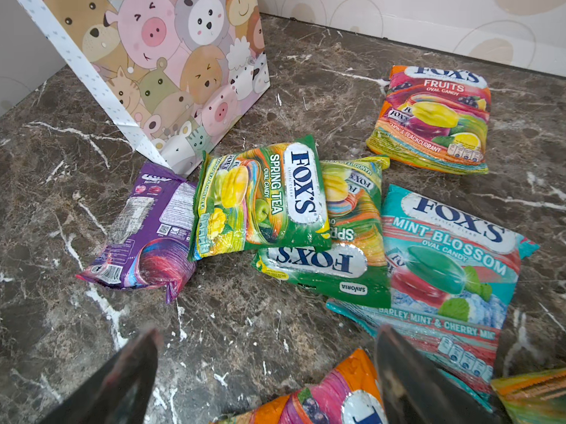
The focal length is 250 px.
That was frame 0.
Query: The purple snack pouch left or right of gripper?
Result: left
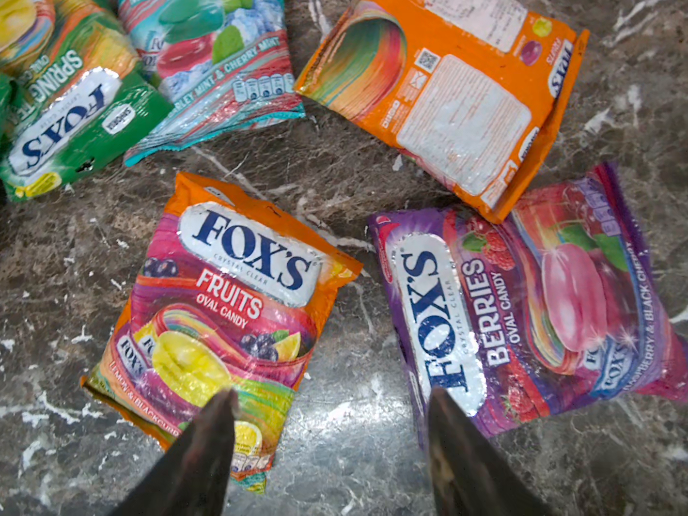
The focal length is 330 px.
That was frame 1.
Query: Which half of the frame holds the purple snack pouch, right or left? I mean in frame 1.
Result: right
